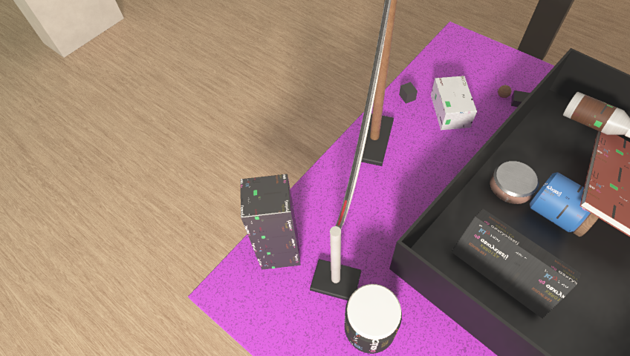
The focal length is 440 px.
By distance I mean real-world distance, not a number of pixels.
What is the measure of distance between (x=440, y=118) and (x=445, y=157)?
93 mm

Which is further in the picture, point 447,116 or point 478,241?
point 447,116

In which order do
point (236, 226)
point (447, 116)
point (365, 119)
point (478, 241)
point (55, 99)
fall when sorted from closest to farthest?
point (365, 119), point (478, 241), point (447, 116), point (236, 226), point (55, 99)

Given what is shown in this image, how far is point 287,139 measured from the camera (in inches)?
69.59

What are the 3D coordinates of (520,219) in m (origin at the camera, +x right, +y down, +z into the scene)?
(0.395, 0.081, 0.844)

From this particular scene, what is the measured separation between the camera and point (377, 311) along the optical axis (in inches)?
26.00

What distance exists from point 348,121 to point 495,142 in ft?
3.260

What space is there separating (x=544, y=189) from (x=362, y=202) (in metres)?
0.333

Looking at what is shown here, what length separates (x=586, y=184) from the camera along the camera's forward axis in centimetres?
78.5

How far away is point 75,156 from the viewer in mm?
1766

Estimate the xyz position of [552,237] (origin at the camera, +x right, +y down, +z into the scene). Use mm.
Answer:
(445, 112, 821)

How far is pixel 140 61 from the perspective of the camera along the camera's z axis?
6.747 feet

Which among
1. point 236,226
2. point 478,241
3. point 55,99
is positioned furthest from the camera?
point 55,99

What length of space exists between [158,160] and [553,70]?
140.0cm

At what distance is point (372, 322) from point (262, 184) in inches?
10.39

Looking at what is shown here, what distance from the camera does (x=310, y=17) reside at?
2.177m

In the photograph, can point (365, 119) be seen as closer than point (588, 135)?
Yes

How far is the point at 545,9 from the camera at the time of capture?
1.751 meters

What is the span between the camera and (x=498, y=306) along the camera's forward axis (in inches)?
29.79

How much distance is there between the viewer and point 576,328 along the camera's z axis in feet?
2.401

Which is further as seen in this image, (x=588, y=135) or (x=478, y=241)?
(x=588, y=135)

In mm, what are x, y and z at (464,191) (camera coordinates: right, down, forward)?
(301, 28, 883)

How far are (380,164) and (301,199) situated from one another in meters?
0.182
